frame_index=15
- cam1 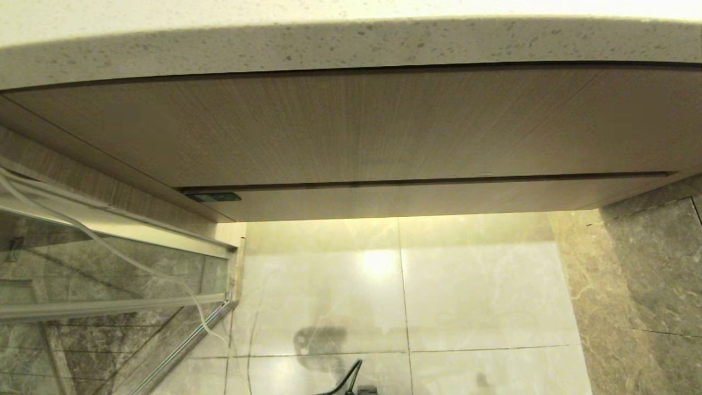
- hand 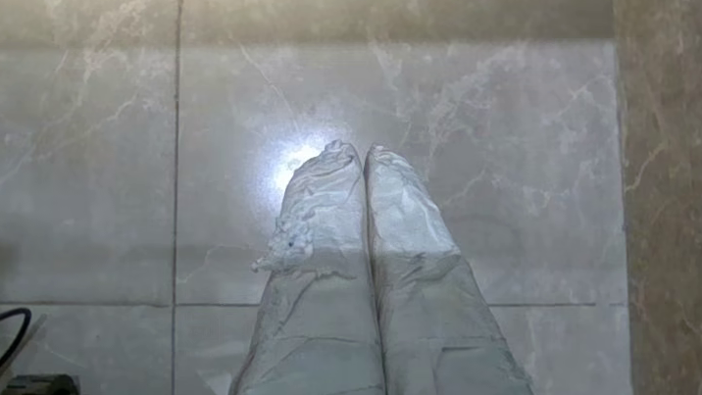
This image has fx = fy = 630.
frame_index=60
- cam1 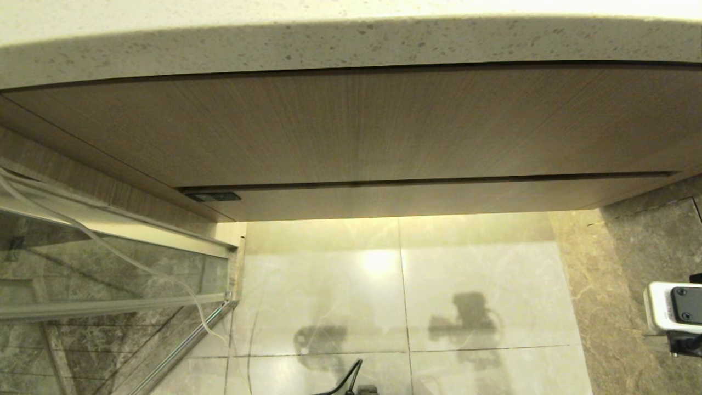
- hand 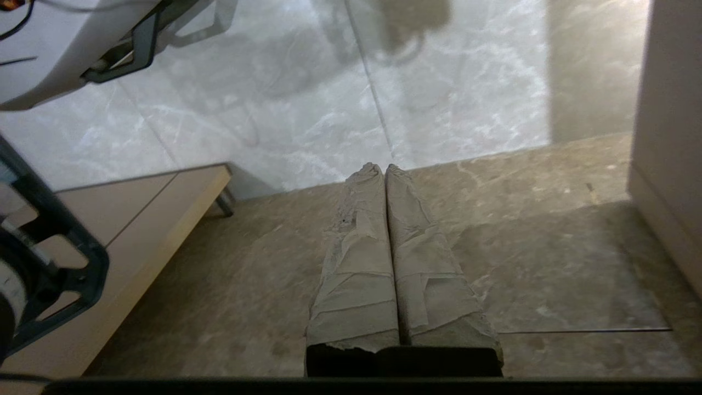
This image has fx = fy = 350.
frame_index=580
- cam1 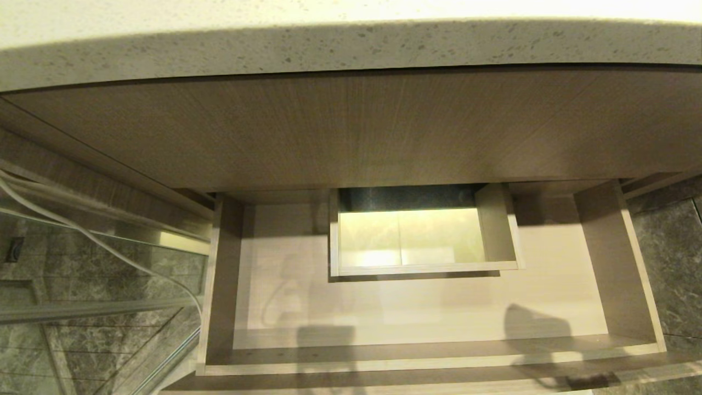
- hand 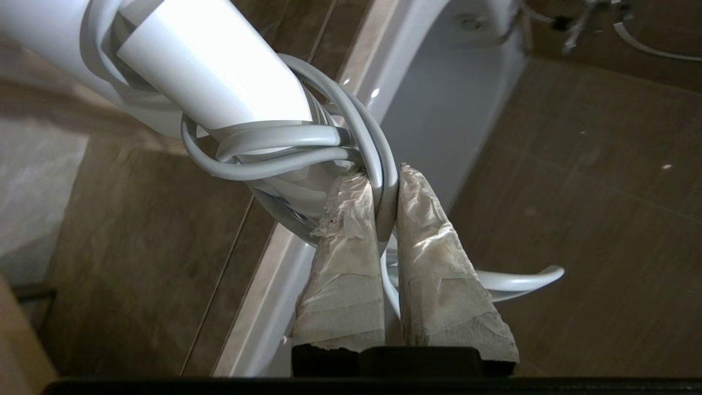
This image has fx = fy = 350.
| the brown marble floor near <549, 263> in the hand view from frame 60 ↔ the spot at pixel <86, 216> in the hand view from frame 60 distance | 1.112 m |
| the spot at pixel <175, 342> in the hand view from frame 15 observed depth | 0.790 m |
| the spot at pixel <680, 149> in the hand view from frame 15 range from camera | 0.707 m |
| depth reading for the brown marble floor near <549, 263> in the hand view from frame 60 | 0.540 m |
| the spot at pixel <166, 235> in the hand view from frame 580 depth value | 0.639 m |
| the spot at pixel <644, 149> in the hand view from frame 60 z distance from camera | 0.490 m |
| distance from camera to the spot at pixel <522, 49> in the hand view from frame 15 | 0.854 m |
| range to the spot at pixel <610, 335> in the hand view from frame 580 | 0.961 m |
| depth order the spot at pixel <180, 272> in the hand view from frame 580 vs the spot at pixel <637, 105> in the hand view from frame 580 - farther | the spot at pixel <637, 105> in the hand view from frame 580 |
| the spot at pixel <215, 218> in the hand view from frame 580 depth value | 0.582 m |
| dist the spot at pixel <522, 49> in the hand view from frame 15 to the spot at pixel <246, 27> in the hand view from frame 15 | 0.368 m |
